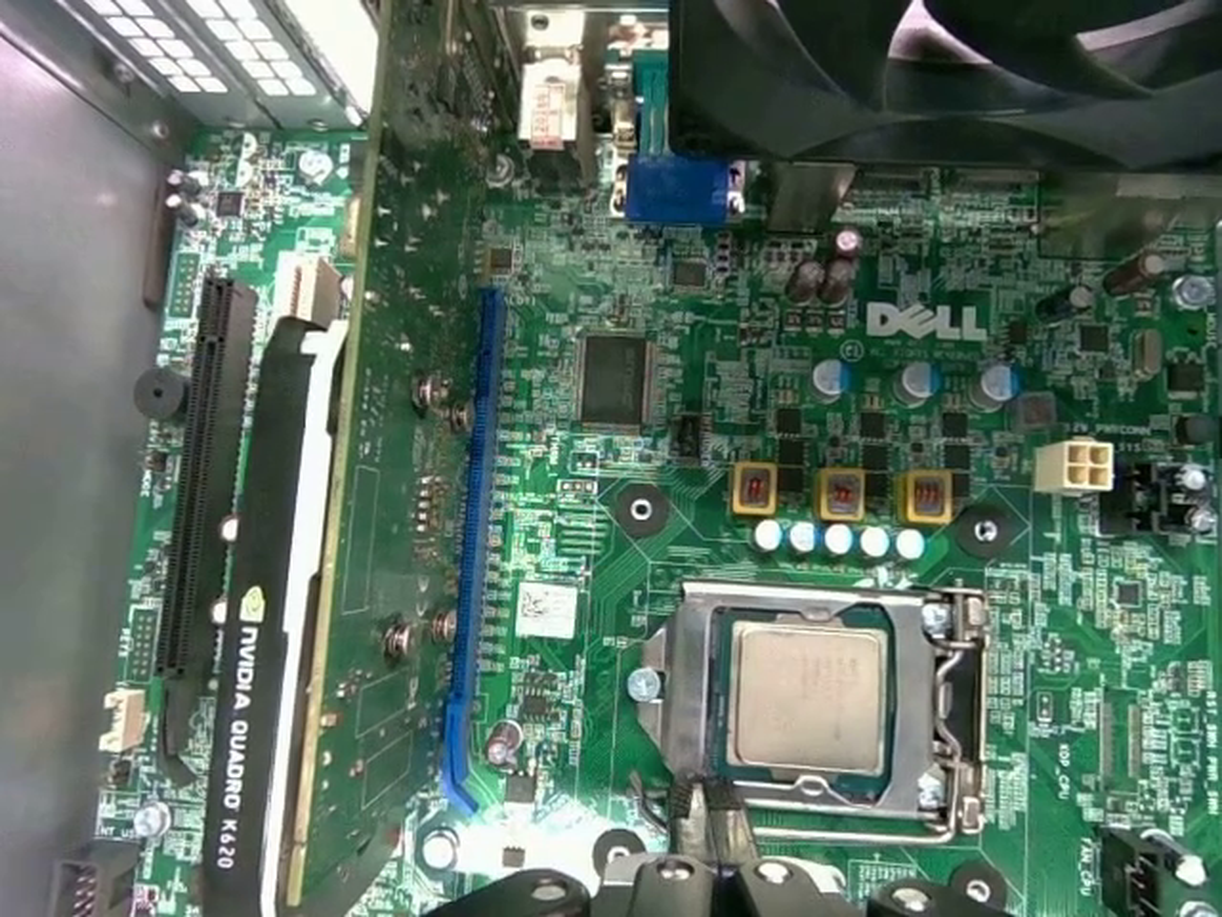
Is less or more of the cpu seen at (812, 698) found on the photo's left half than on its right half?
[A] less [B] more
A
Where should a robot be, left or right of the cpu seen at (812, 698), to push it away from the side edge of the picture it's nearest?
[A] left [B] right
B
